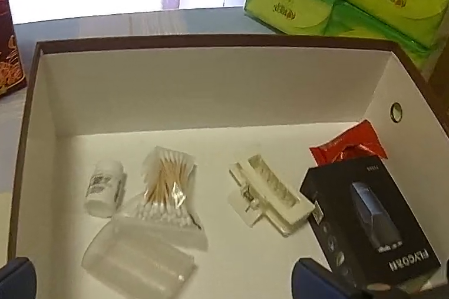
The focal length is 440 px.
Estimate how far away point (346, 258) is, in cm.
32.5
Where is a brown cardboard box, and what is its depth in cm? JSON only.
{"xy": [439, 110], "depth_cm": 32.7}
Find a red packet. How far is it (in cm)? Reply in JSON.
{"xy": [348, 146], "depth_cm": 40.1}
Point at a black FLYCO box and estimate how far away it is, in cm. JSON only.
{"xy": [372, 231], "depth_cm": 32.8}
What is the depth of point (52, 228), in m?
0.36
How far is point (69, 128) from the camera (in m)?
0.43
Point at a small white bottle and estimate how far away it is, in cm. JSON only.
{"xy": [105, 187], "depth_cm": 36.8}
